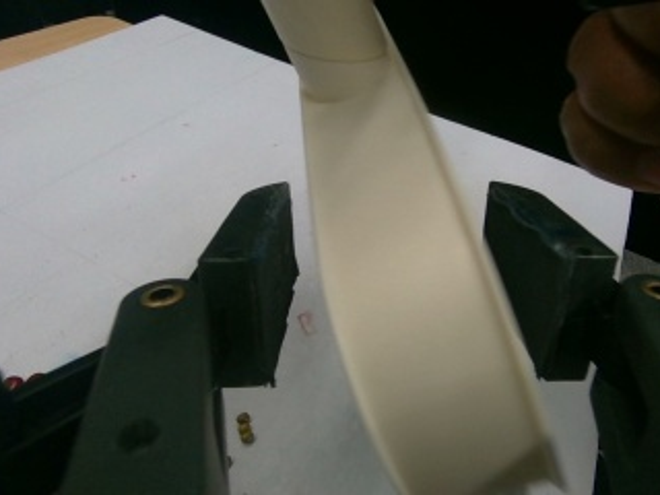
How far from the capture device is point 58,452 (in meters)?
0.068

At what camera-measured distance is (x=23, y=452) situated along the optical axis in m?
0.065

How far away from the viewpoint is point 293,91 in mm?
416

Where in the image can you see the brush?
[392,287]

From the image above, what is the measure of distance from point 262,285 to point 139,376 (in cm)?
2.8

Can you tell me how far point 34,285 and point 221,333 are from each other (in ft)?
0.673

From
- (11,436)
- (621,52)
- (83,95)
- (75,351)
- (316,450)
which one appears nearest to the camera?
(11,436)

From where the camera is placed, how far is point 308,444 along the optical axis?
0.192m

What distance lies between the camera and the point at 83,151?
0.326 meters

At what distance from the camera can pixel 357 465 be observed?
0.613ft

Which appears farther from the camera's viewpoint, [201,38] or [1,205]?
[201,38]

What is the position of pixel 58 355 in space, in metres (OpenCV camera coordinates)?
(-0.124, 0.050, 0.215)

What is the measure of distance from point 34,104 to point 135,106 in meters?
0.072

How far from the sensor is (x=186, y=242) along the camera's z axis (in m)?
0.272

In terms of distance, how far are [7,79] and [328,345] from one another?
14.11 inches

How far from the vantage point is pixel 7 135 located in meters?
0.332

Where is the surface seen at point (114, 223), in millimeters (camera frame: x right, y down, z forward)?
(-128, -14, 278)
